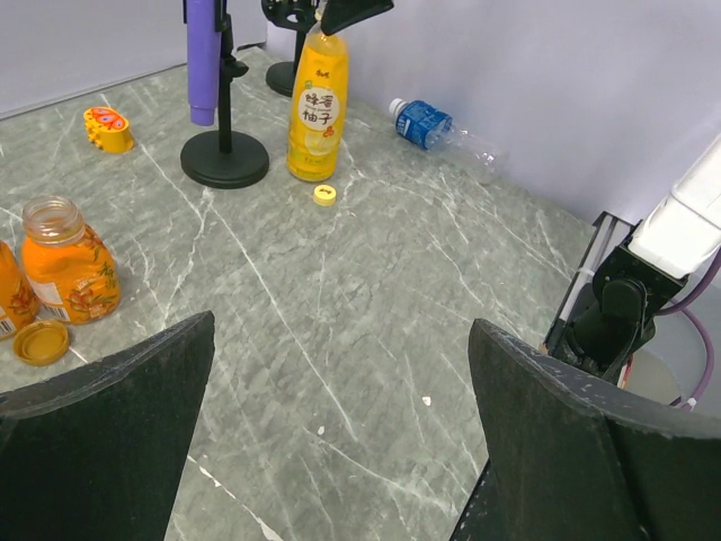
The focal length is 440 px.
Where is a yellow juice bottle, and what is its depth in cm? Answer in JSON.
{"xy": [321, 79], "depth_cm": 49.9}
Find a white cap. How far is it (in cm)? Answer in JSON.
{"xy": [397, 106], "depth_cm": 74.1}
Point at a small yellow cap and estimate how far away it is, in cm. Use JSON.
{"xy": [323, 194], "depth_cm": 58.1}
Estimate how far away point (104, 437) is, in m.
0.085
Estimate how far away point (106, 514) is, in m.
0.087
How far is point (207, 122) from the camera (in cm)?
48.5
